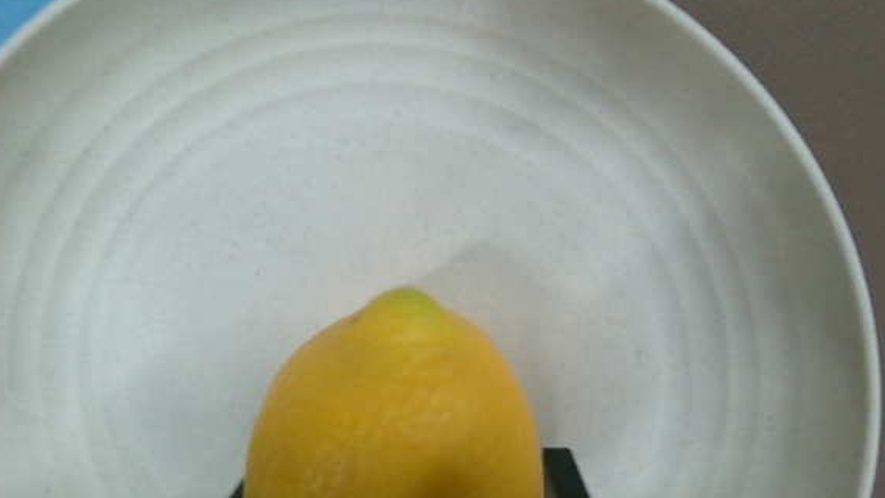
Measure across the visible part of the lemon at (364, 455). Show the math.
Real span ≈ 5.7 cm
Endpoints: (248, 455), (540, 455)
Apparent span = 540 - 248 = 292 px
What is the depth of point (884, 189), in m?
0.151
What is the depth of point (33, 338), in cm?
14.7
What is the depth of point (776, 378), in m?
0.142
